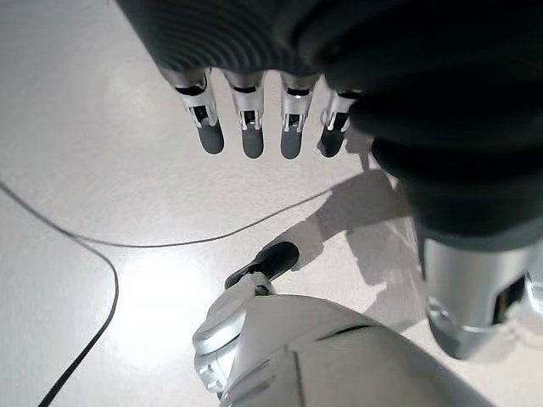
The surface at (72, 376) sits 64.4 centimeters from the camera.
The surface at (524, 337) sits 74.4 centimeters from the camera.
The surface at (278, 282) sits 72.8 centimeters from the camera.
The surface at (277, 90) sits 78.7 centimeters from the camera.
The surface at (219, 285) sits 69.1 centimeters from the camera.
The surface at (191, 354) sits 67.0 centimeters from the camera.
